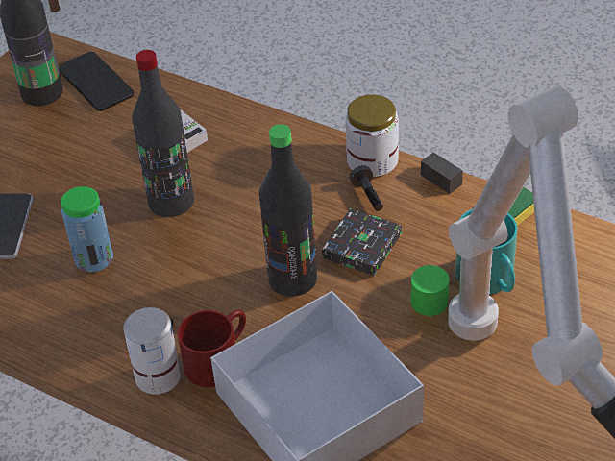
How far off is the jar at (372, 133) from whoever took this picture? Answer in cm.

211 centimeters or so.

Please tell me the depth of the surface at (110, 166) as seen from the camera. Answer in cm.

It's 223 centimeters away.

The bottle at (287, 220) is how far from the camera? Answer in cm.

188 centimeters.

Tell me the distance between the cylinder at (430, 290) and the bottle at (287, 220). Answer in cm.

My estimate is 24 centimeters.

